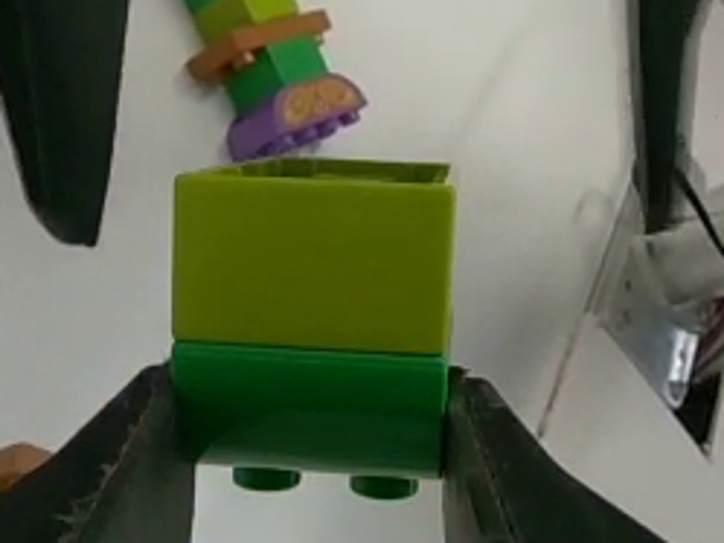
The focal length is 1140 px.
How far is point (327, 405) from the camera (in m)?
0.133
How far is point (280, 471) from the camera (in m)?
0.142
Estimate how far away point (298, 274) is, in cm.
13.0
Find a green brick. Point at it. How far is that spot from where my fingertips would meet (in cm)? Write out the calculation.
Where the fingertips would meet: at (320, 402), depth ~ 14.9 cm
Green brick: at (298, 251), depth ~ 12.9 cm
Forward = object depth - fingertip depth = 12.9 - 14.9 = -2.0 cm
Right of the fingertips ~ -0.2 cm
Down from the fingertips ~ -2.0 cm
Distance = sqrt(forward**2 + right**2 + down**2) = sqrt((-2.0)**2 + (-0.2)**2 + (-2.0)**2) = 2.8 cm
